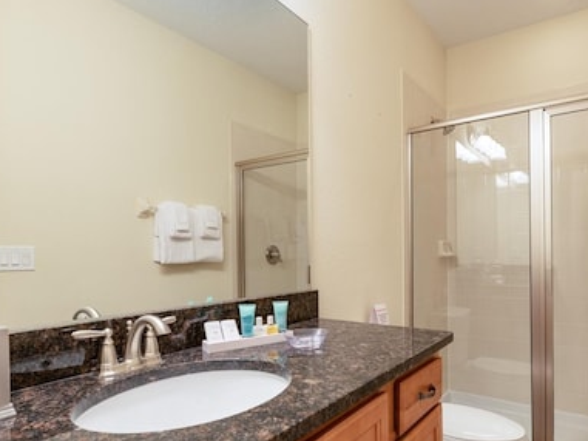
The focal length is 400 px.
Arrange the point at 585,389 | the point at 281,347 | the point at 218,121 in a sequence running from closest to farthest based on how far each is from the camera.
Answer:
the point at 281,347 → the point at 218,121 → the point at 585,389

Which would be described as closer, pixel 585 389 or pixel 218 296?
pixel 218 296

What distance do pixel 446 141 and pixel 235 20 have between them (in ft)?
5.35

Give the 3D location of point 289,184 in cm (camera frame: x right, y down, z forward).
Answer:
(-1, -13, 155)

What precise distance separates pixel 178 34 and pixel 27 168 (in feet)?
1.86

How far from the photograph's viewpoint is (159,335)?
3.36 feet

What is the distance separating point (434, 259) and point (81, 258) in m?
2.07

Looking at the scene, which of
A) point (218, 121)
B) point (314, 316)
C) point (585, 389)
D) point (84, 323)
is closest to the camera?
point (84, 323)

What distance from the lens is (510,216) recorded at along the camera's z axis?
2338mm

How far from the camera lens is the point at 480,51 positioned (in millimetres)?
2792

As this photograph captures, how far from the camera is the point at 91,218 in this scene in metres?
0.97

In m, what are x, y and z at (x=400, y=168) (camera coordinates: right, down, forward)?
(0.62, -0.29, 2.28)

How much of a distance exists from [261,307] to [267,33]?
0.95 m

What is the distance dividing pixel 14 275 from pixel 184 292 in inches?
15.5

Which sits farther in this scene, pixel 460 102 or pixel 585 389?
pixel 460 102

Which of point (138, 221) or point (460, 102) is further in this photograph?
point (460, 102)

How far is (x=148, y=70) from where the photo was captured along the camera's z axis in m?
1.11

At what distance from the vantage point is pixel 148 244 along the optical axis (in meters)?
1.06

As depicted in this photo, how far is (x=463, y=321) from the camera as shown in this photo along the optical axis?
2.54 meters

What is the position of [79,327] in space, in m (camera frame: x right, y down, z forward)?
(-0.46, 0.24, 0.90)

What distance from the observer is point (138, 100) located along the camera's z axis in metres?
1.08

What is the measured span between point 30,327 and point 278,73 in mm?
1109

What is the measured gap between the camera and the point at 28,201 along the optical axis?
34.1 inches
